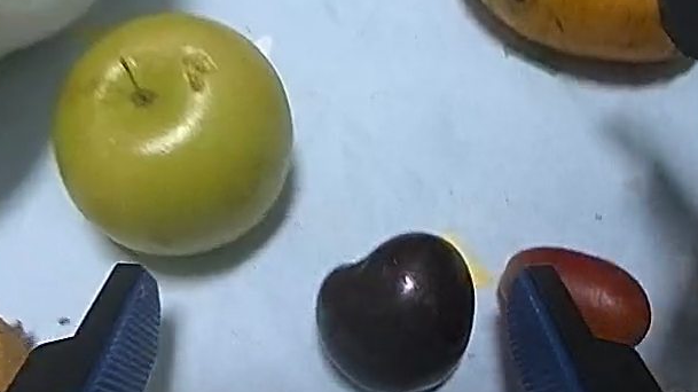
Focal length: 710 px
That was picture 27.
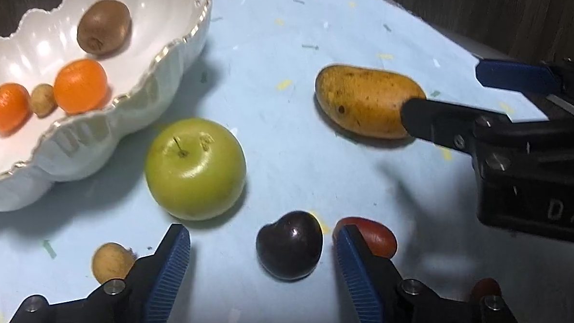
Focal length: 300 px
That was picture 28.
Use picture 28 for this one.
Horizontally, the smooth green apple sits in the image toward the left.
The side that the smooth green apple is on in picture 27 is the left.
